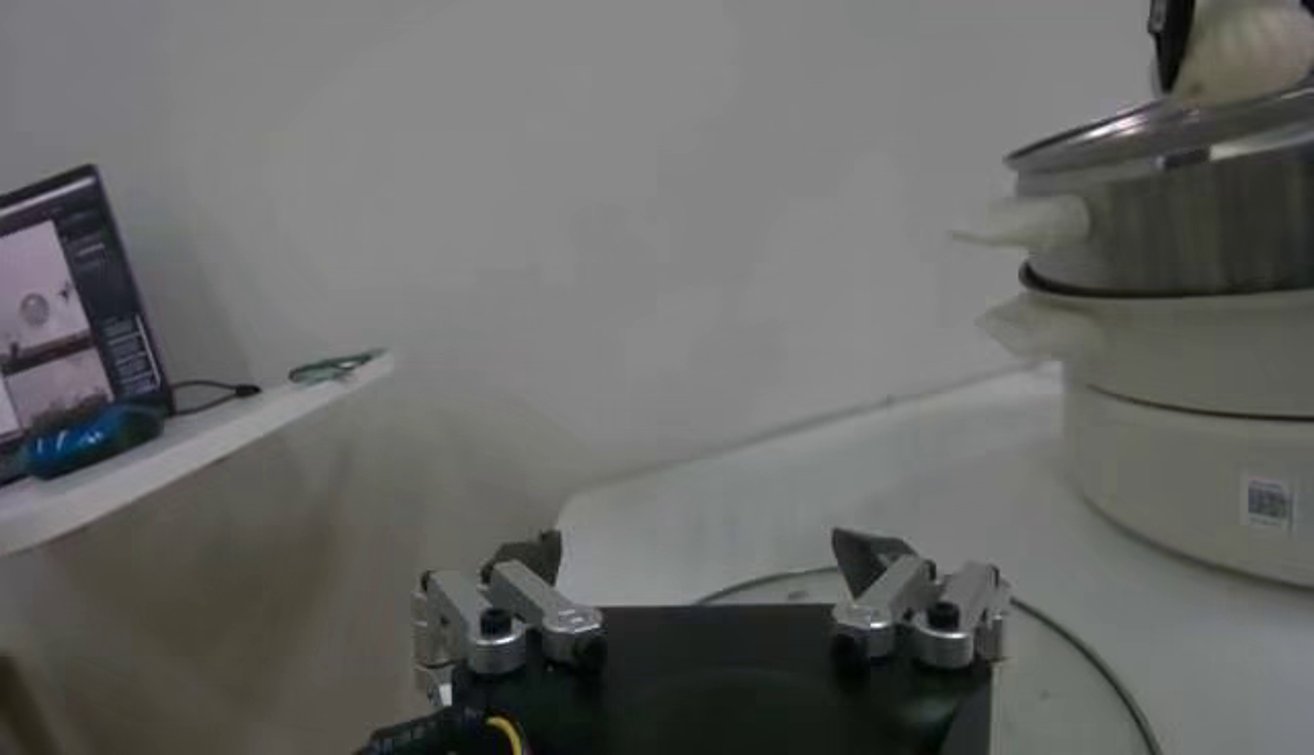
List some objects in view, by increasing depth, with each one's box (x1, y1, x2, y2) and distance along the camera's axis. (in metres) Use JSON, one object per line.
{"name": "white electric pot", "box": [979, 287, 1314, 419], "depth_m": 0.281}
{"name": "metal steamer pot", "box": [959, 82, 1314, 297], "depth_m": 0.289}
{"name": "blue computer mouse", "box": [25, 404, 164, 480], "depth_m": 0.449}
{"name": "laptop", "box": [0, 166, 172, 482], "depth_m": 0.663}

